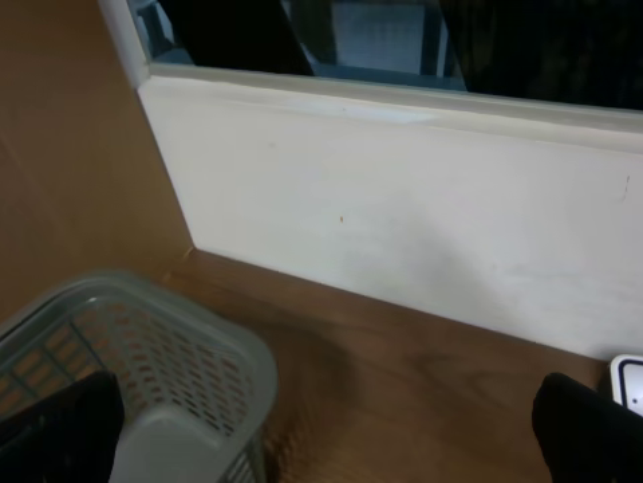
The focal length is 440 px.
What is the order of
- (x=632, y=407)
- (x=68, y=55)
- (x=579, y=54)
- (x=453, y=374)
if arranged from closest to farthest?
(x=579, y=54) < (x=632, y=407) < (x=68, y=55) < (x=453, y=374)

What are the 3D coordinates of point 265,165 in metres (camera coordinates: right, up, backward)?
(-0.089, 0.121, -0.699)

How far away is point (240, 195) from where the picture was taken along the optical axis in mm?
772

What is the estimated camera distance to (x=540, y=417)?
9.2 cm

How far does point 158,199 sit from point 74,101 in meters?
0.239

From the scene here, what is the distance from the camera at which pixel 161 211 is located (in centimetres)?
82.9

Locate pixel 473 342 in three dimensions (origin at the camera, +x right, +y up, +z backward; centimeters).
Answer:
(25.3, -16.9, -72.1)

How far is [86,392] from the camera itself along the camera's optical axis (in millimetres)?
84

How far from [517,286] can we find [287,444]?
41.1cm

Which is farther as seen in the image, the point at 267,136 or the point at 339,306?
the point at 339,306

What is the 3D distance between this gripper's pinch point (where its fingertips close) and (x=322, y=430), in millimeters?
586

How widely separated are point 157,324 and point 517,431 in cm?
50.8

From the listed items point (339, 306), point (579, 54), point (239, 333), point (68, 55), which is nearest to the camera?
point (239, 333)

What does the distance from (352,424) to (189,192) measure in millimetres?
504

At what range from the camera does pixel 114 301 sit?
19.83 inches

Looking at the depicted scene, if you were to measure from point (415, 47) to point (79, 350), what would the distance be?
1.793 ft

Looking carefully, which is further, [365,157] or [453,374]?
[453,374]

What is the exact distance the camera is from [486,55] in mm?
503

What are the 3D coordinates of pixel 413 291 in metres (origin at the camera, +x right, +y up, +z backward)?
(0.159, -0.087, -0.753)

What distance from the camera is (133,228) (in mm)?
776

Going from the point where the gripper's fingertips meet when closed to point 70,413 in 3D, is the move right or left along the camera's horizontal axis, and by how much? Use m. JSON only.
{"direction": "left", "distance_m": 0.046}

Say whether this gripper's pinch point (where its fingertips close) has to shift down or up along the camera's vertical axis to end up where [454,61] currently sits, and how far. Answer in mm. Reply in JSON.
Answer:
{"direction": "up", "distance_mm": 251}

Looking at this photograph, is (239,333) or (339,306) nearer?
(239,333)

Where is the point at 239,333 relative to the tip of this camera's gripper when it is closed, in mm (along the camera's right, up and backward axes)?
(-80, -55, -327)

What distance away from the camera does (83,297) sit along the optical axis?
491mm

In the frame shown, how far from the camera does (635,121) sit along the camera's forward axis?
18.48 inches
